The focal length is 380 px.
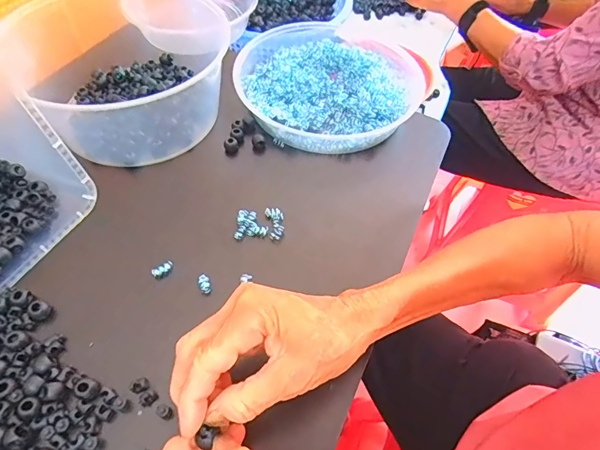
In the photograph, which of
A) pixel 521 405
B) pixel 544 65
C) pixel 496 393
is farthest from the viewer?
pixel 544 65

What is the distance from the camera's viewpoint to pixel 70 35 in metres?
0.519

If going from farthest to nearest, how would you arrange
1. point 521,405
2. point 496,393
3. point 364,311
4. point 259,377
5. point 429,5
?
point 429,5, point 496,393, point 521,405, point 364,311, point 259,377

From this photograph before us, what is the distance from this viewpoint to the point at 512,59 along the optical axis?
66.0 cm

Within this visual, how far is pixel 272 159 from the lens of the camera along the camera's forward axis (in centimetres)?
44.8

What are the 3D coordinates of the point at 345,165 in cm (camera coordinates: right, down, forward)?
(5.3, -7.0, 44.9)

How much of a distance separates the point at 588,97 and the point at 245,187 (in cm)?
64.9

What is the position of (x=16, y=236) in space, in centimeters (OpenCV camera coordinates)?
(-25.2, 1.0, 34.3)

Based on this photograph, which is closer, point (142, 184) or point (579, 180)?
point (142, 184)

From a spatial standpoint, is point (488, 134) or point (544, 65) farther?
point (488, 134)

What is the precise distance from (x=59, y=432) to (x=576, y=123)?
868 millimetres

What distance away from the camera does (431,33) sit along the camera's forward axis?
2.628 ft

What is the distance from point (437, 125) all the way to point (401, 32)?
0.438m

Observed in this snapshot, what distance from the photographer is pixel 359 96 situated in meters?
0.470

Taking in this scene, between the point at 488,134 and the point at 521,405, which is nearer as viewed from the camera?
the point at 521,405

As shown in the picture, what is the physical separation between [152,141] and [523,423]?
1.493 feet

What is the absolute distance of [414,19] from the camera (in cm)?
82.7

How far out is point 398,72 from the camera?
49.6 centimetres

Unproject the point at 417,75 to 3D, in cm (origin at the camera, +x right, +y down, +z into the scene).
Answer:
(15.0, -19.0, 49.0)

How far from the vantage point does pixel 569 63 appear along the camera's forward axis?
23.95 inches

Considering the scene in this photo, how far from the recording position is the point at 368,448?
99.5 cm

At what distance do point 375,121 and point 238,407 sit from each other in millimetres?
347

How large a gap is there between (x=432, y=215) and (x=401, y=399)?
3.041 feet
